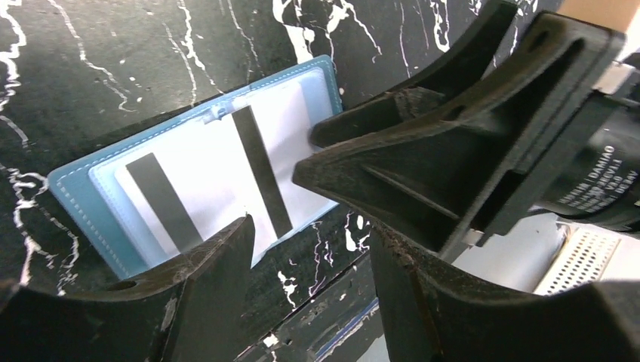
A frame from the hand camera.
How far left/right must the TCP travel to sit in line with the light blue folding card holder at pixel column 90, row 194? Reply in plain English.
Approximately 9.8 cm to the left.

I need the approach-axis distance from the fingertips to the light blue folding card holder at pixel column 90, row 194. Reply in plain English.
I'd say 0.7 cm.

